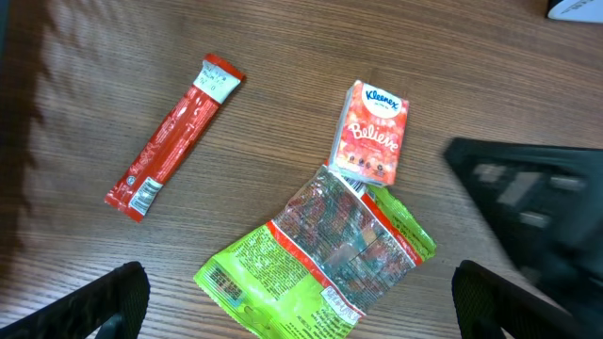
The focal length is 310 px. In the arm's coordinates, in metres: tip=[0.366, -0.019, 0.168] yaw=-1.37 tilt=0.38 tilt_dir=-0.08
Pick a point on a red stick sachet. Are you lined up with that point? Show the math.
Red stick sachet: pixel (130, 196)
Going straight down, the gripper lands at: (279, 189)
Error right in the picture ≈ -0.124 m
Error up in the picture ≈ -0.002 m
Picture right, in the arm's axes = (cos(yaw), sin(yaw)) = (cos(-1.37), sin(-1.37)) = (0.199, -0.980)
Picture up, in the arm's axes = (-sin(yaw), cos(yaw)) = (0.980, 0.199)
Move = error right · picture right + error up · picture up = -0.124 · (0.199, -0.980) + (-0.002) · (0.980, 0.199) = (-0.027, 0.121) m
New position = tip + move = (0.366, -0.019) + (-0.027, 0.121) = (0.339, 0.102) m
Distance to move = √((-0.027)² + 0.121²) = 0.124 m
Lined up (within 0.02 m)? 0.124 ≥ 0.02, so no
